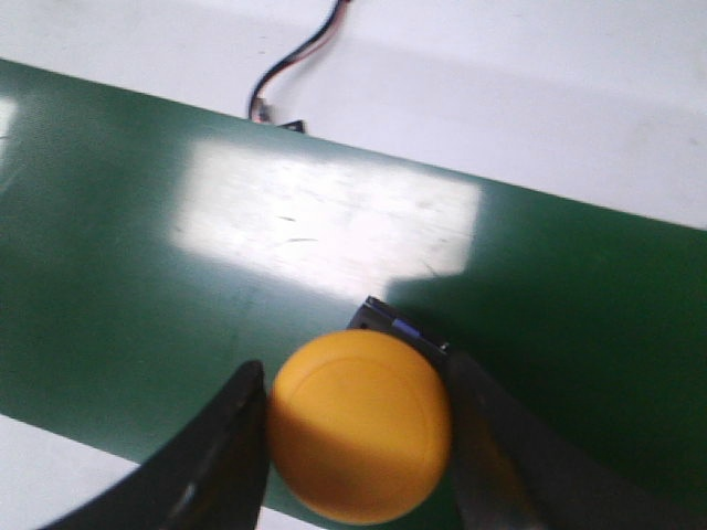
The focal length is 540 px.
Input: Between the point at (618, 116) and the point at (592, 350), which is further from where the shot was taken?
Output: point at (618, 116)
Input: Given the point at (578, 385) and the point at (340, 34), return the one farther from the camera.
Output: point at (340, 34)
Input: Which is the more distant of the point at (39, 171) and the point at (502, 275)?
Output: point at (39, 171)
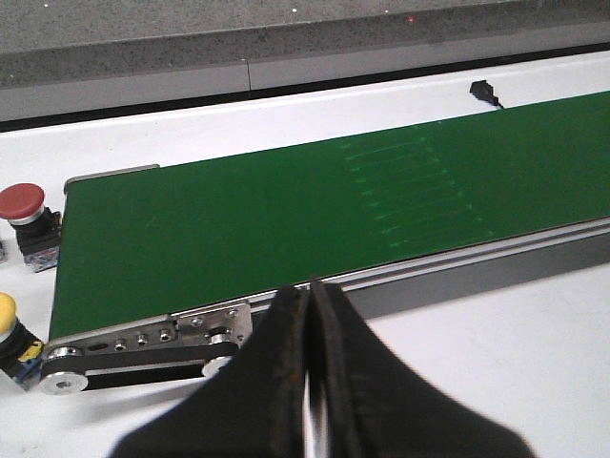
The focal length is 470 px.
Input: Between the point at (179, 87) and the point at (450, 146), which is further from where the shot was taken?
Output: point at (179, 87)
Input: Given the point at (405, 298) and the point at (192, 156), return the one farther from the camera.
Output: point at (192, 156)
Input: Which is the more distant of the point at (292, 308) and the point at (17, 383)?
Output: point at (17, 383)
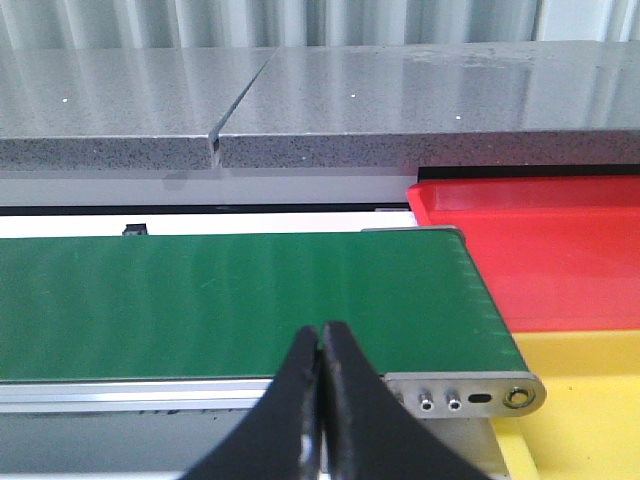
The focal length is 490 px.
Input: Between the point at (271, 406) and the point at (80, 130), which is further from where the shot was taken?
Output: point at (80, 130)
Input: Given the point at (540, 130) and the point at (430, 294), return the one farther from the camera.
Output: point at (540, 130)
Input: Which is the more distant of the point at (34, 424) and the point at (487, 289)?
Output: point at (487, 289)
